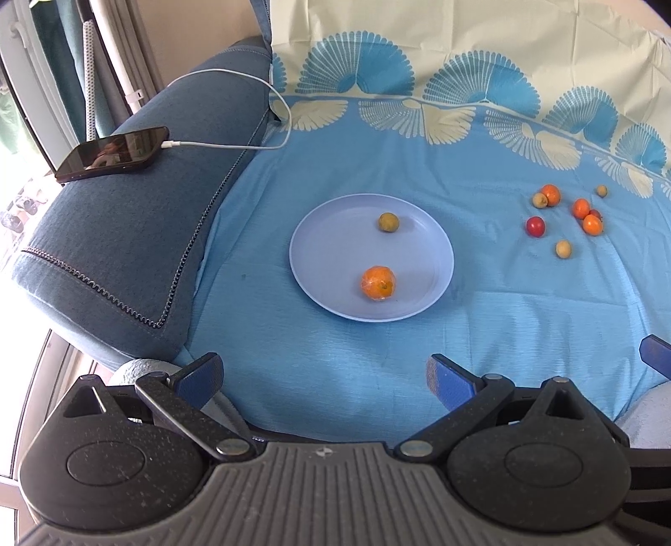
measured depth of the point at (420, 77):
558 mm
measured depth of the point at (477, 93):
552 mm
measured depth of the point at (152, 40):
668 mm
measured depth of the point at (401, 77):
568 mm
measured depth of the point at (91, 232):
244 mm
